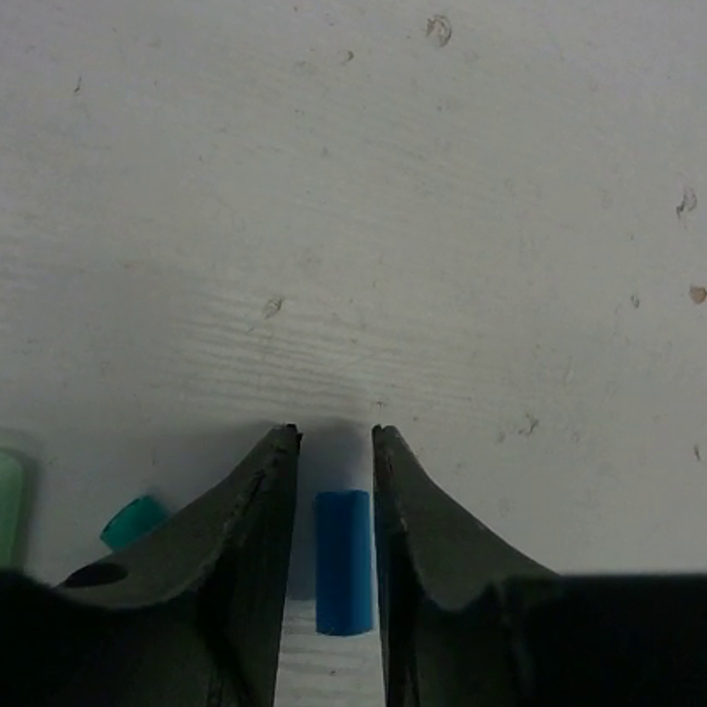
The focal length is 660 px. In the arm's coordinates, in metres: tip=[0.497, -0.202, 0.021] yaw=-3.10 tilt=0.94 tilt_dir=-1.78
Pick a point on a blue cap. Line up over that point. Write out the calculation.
Blue cap: at (345, 548)
Going straight down, the gripper lands at: (333, 439)
Error right in the picture ≈ -0.002 m
Error up in the picture ≈ -0.022 m
Picture right, in the arm's axes = (cos(yaw), sin(yaw)) = (cos(-3.10), sin(-3.10)) = (-0.999, -0.042)
Picture up, in the arm's axes = (-sin(yaw), cos(yaw)) = (0.042, -0.999)
Move = error right · picture right + error up · picture up = -0.002 · (-0.999, -0.042) + (-0.022) · (0.042, -0.999) = (0.001, 0.022) m
Goal = tip + move = (0.497, -0.202) + (0.001, 0.022) = (0.498, -0.180) m
Distance to move = √(0.001² + 0.022²) = 0.022 m
Lined up before moving (within 0.02 m)? 0.022 ≥ 0.02, so no
